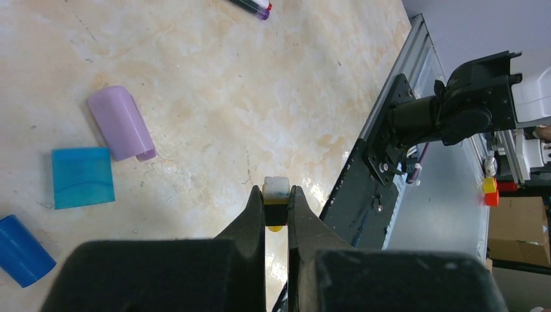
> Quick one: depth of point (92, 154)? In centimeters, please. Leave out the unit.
14.8
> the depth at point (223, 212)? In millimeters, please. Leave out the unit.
213
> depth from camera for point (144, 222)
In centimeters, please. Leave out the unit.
17.4
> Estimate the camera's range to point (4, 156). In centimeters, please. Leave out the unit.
13.4
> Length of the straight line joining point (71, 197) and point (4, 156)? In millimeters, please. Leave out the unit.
36
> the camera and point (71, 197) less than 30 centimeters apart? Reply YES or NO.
YES
